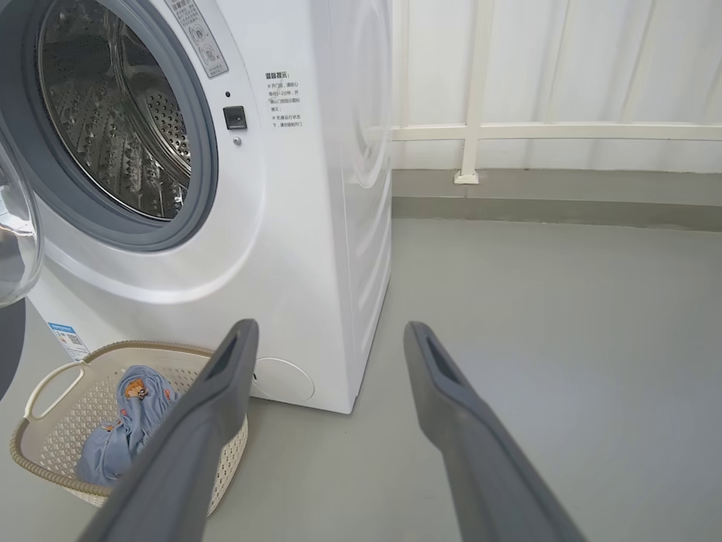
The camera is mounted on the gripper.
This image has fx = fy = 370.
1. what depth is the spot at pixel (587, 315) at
roughly 30.1 in
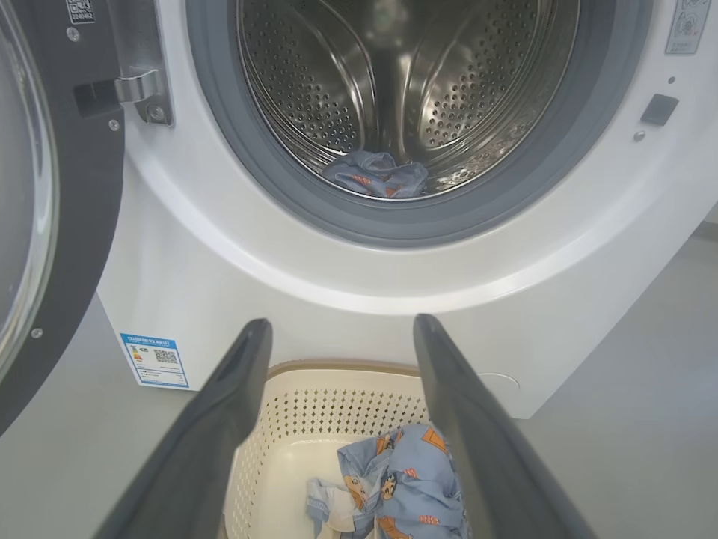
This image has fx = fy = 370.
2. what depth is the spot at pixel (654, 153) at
roughly 11.9 in
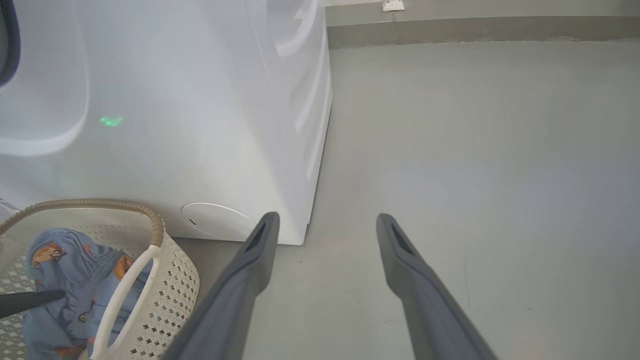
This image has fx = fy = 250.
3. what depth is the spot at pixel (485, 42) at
roughly 29.2 in
